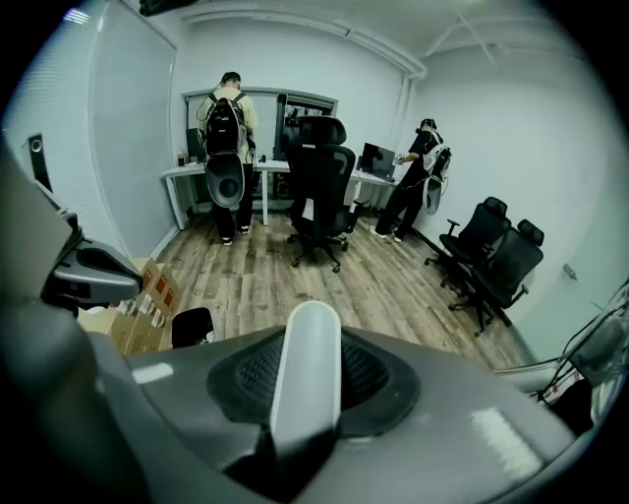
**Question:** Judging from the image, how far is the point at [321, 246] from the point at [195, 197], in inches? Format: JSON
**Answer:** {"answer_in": 89.1}

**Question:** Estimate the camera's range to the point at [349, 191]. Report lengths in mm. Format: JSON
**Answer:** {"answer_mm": 2448}

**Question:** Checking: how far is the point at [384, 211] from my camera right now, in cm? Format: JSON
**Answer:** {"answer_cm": 195.3}

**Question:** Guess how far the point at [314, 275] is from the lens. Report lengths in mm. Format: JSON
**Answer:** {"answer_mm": 1314}

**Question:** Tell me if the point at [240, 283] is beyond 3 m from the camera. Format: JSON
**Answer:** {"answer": false}

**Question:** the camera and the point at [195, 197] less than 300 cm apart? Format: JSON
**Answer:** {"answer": true}

